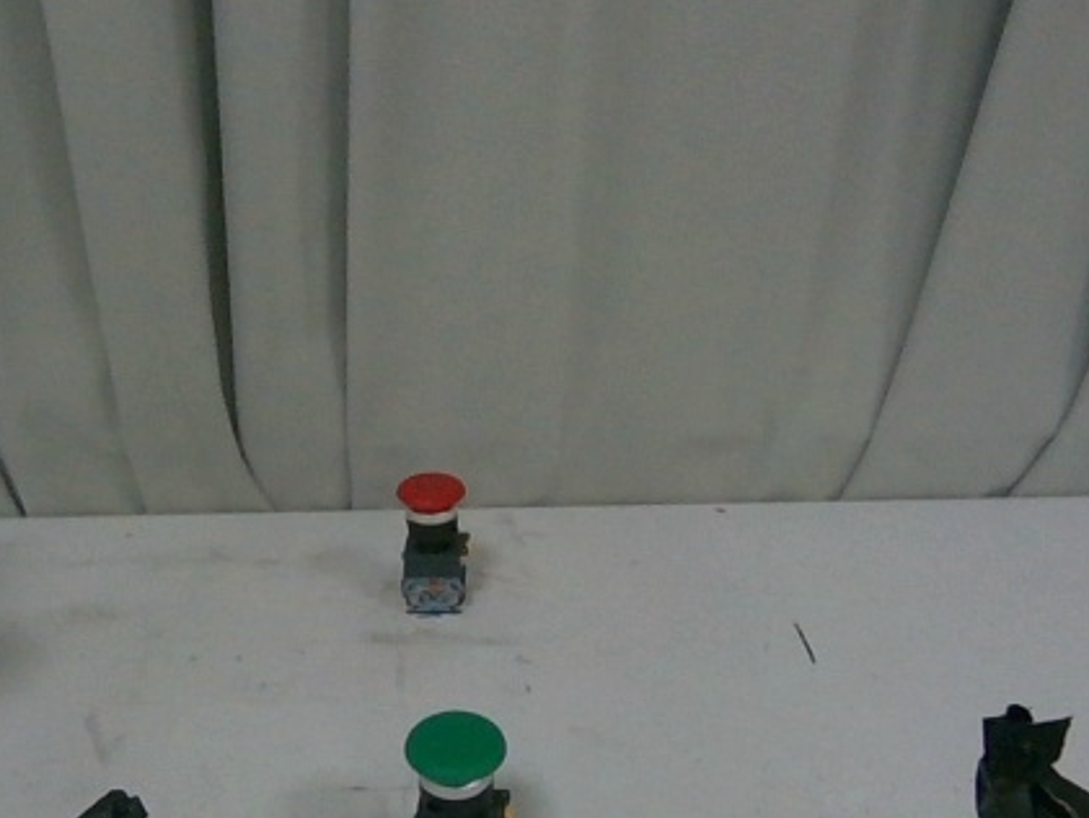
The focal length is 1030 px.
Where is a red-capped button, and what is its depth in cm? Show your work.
Location: (425, 493)
Endpoints: (399, 494), (464, 494)
Size in pixels = 464 - 399 = 65 px
Physical size: about 3.6 cm
Depth = focal length * physical size / size in pixels = 1030 * 3.6 / 65 = 57.0 cm
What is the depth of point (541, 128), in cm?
55.6
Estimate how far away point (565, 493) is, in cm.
70.1
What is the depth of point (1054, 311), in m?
0.605
